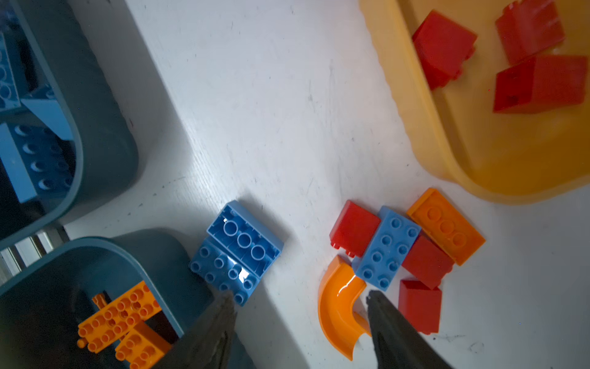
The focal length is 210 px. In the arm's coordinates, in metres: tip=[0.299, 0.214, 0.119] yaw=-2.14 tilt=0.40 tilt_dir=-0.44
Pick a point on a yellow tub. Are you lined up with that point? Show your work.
Yellow tub: at (517, 159)
Going straight down, the gripper lands at: (302, 228)
Offset right in the image ≈ 0.185 m
Offset up in the image ≈ 0.064 m
Image right, in the arm's axes = (cos(yaw), sin(yaw)) = (cos(-2.14), sin(-2.14)) = (-0.539, -0.842)
Image up, in the arm's axes = (-sin(yaw), cos(yaw)) = (0.842, -0.539)
Move = offset right · image right + offset up · image up = 0.185 · (-0.539, -0.842) + 0.064 · (0.842, -0.539) = (-0.046, -0.190) m
Target = tip + move = (0.299, 0.214) + (-0.046, -0.190) = (0.253, 0.024) m
Distance to move = √((-0.046)² + (-0.190)²) = 0.195 m
Lined up (within 0.02 m)? 0.195 ≥ 0.02, so no
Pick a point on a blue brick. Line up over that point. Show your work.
Blue brick: at (375, 268)
Going straight down, the gripper lands at: (302, 228)
Offset right in the image ≈ 0.066 m
Offset up in the image ≈ -0.028 m
Image right, in the arm's axes = (cos(yaw), sin(yaw)) = (cos(-2.14), sin(-2.14)) = (-0.539, -0.842)
Image up, in the arm's axes = (-sin(yaw), cos(yaw)) = (0.842, -0.539)
Move = offset right · image right + offset up · image up = 0.066 · (-0.539, -0.842) + (-0.028) · (0.842, -0.539) = (-0.059, -0.040) m
Target = tip + move = (0.299, 0.214) + (-0.059, -0.040) = (0.240, 0.174) m
Distance to move = √((-0.059)² + (-0.040)²) = 0.071 m
Lined up before moving (within 0.02 m)? 0.071 ≥ 0.02, so no
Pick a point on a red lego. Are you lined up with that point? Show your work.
Red lego: at (541, 85)
Going straight down, the gripper lands at: (302, 228)
Offset right in the image ≈ 0.177 m
Offset up in the image ≈ 0.113 m
Image right, in the arm's axes = (cos(yaw), sin(yaw)) = (cos(-2.14), sin(-2.14)) = (-0.539, -0.842)
Image up, in the arm's axes = (-sin(yaw), cos(yaw)) = (0.842, -0.539)
Move = offset right · image right + offset up · image up = 0.177 · (-0.539, -0.842) + 0.113 · (0.842, -0.539) = (0.000, -0.210) m
Target = tip + move = (0.299, 0.214) + (0.000, -0.210) = (0.299, 0.004) m
Distance to move = √(0.000² + (-0.210)²) = 0.210 m
Lined up (within 0.02 m)? 0.210 ≥ 0.02, so no
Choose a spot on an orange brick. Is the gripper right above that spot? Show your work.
Orange brick: at (443, 223)
Going straight down, the gripper lands at: (302, 228)
Offset right in the image ≈ 0.128 m
Offset up in the image ≈ 0.010 m
Image right, in the arm's axes = (cos(yaw), sin(yaw)) = (cos(-2.14), sin(-2.14)) = (-0.539, -0.842)
Image up, in the arm's axes = (-sin(yaw), cos(yaw)) = (0.842, -0.539)
Move = offset right · image right + offset up · image up = 0.128 · (-0.539, -0.842) + 0.010 · (0.842, -0.539) = (-0.061, -0.113) m
Target = tip + move = (0.299, 0.214) + (-0.061, -0.113) = (0.238, 0.101) m
Distance to move = √((-0.061)² + (-0.113)²) = 0.128 m
Lined up (within 0.02 m)? 0.128 ≥ 0.02, so no
